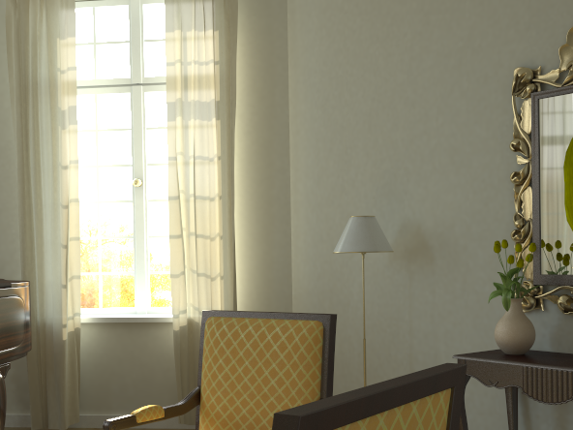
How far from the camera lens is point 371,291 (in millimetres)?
5777

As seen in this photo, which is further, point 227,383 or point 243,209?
point 243,209

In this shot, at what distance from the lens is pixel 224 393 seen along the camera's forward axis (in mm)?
3500

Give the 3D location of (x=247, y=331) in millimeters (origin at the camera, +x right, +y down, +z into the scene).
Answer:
(-160, 477, 3482)

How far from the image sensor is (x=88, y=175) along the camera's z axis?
698 centimetres

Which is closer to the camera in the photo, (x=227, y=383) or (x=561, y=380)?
(x=227, y=383)

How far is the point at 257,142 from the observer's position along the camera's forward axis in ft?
21.4

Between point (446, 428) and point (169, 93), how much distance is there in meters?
4.98

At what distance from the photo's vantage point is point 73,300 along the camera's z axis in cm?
644

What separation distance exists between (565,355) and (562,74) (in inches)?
58.9

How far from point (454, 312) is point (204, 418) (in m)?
2.17

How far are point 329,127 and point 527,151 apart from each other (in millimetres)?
1725

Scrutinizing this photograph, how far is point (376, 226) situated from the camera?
5326mm

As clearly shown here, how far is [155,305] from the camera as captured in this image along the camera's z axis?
6869 mm

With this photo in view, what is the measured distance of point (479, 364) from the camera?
4.40 m

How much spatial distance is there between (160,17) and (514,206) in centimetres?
345

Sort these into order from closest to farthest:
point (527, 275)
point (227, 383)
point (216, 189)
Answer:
point (227, 383)
point (527, 275)
point (216, 189)

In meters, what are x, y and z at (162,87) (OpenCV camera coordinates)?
(-1.00, -1.01, 6.92)

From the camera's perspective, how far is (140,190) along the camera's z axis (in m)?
6.89

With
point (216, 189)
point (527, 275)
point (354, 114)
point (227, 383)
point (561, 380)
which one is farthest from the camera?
point (216, 189)

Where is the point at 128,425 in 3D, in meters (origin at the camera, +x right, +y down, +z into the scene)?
(-0.62, 0.82, 3.29)

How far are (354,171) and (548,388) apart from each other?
2300 mm
